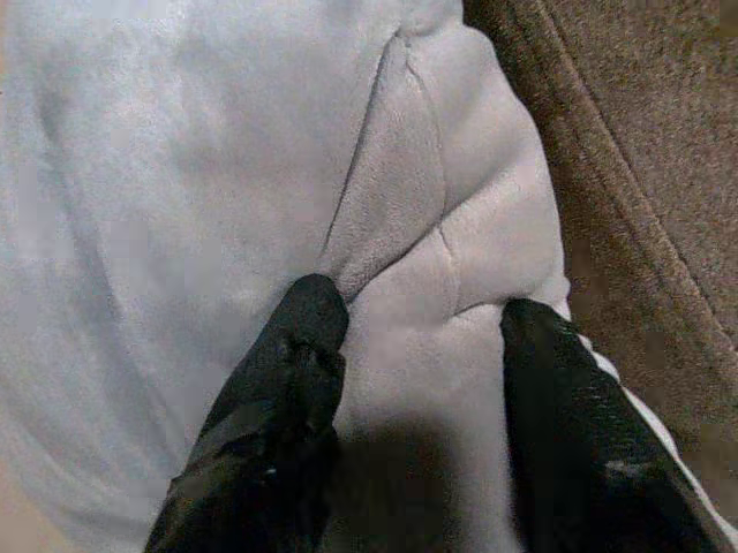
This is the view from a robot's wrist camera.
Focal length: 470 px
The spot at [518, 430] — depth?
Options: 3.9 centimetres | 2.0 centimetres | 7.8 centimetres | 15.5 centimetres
7.8 centimetres
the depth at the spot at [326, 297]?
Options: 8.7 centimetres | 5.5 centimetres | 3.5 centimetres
8.7 centimetres
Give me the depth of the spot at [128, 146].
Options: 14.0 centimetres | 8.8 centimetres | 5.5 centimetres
8.8 centimetres
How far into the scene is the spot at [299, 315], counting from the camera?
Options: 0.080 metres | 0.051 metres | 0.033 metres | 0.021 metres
0.080 metres
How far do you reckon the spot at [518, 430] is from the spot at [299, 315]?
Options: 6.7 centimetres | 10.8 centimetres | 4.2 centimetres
4.2 centimetres
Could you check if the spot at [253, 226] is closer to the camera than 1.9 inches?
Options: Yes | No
No
